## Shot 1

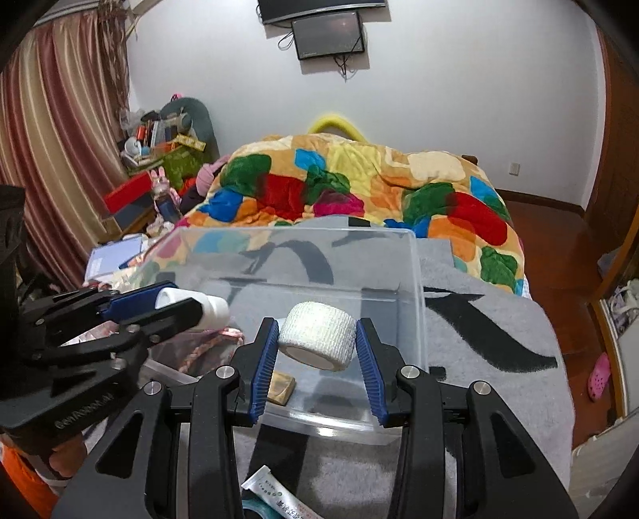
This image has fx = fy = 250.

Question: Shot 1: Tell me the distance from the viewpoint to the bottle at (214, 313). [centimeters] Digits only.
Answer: 16.0

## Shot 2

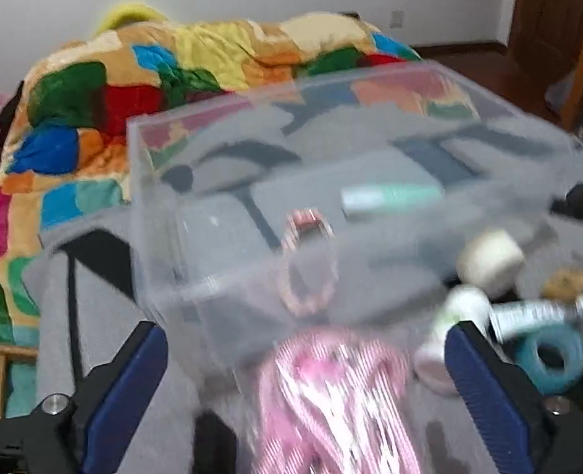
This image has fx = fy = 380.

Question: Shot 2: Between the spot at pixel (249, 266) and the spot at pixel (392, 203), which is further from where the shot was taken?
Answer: spot at pixel (392, 203)

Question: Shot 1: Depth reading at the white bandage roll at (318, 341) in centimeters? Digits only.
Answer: 10.5

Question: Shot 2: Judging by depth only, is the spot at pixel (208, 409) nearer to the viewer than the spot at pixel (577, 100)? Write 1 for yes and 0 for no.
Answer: 1

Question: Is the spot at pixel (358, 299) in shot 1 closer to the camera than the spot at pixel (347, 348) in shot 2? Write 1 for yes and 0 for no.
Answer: 0

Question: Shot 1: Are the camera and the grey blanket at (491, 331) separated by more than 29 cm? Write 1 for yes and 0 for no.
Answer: 0

